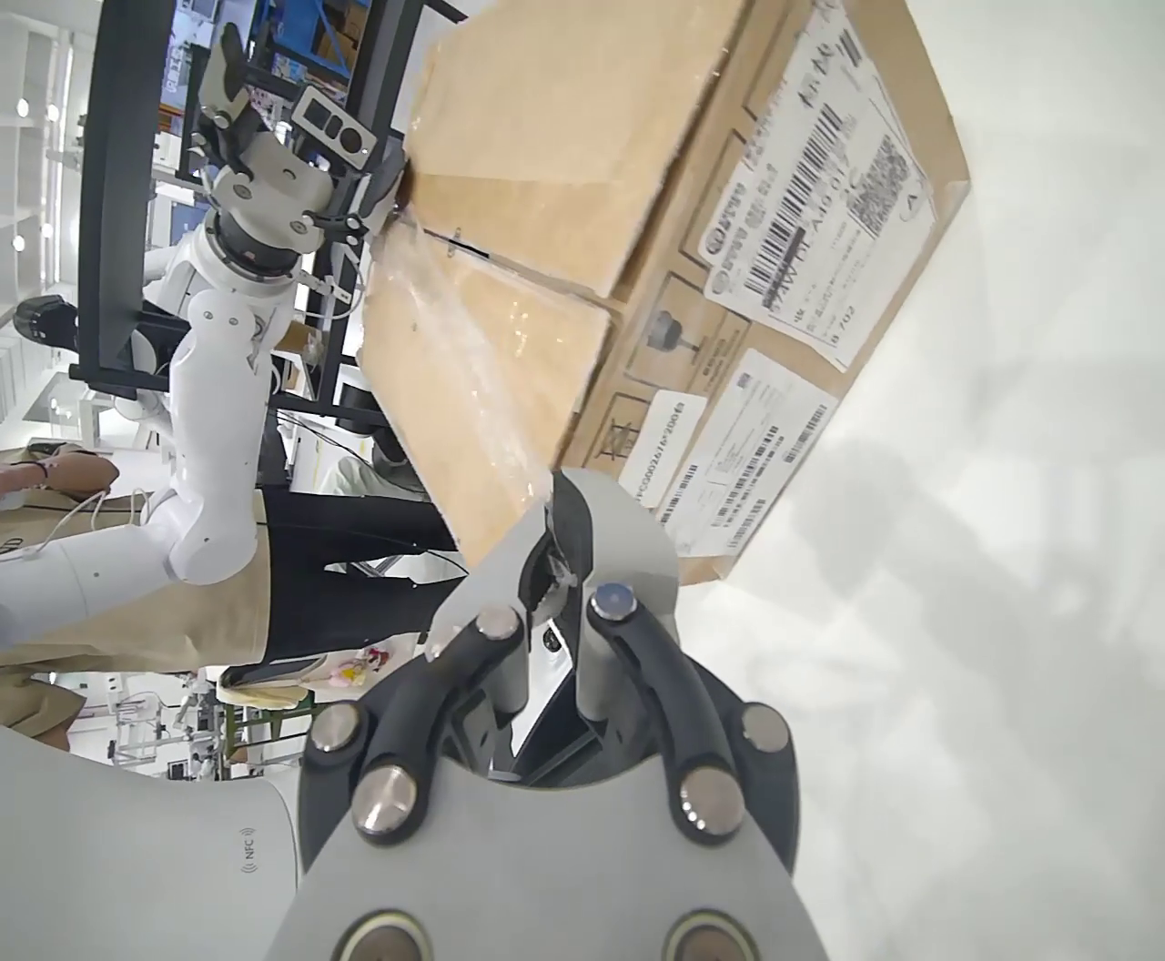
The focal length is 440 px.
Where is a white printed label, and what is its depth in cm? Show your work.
Pixel: (770, 415)
Edge pixels: (686, 556), (794, 374)
Span in the image = sqrt((794 - 686)**2 + (556 - 374)**2) = 212 px
Real span ~ 10.5 cm
Distance = focal length * real span / span in the image = 440 * 10.5 / 212 = 21.8 cm
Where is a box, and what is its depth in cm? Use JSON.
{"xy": [750, 181], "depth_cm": 13.0}
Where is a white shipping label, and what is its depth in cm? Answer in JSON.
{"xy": [673, 415], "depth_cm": 17.1}
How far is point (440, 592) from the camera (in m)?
1.06
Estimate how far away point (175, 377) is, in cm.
39.5
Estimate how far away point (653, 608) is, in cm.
8.9
